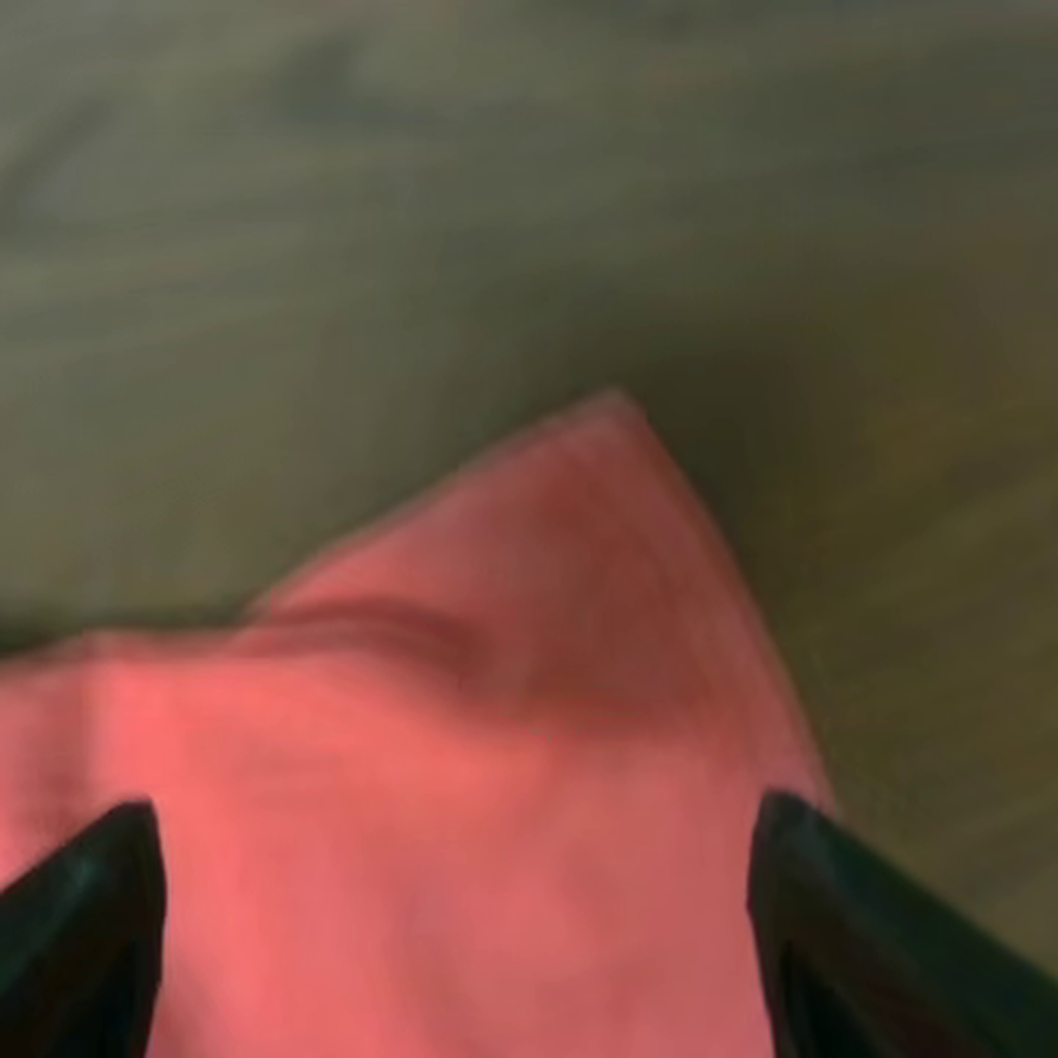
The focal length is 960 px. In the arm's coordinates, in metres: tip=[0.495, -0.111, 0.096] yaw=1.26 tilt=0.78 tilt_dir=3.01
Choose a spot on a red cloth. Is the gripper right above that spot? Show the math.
Red cloth: pixel (454, 762)
Spot straight below the gripper: (543, 868)
Gap right in the image ≈ -0.018 m
Gap up in the image ≈ 0.021 m
Image right, in the arm's axes = (cos(yaw), sin(yaw)) = (cos(1.26), sin(1.26)) = (0.306, 0.952)
Image up, in the arm's axes = (-sin(yaw), cos(yaw)) = (-0.952, 0.306)
Move = gap right × image right + gap up × image up = -0.018 × (0.306, 0.952) + 0.021 × (-0.952, 0.306) = (-0.025, -0.011) m
Target = tip + move = (0.495, -0.111) + (-0.025, -0.011) = (0.470, -0.122) m
Distance to move = √((-0.025)² + (-0.011)²) = 0.027 m
Lined up (within 0.02 m)? 0.027 ≥ 0.02, so no
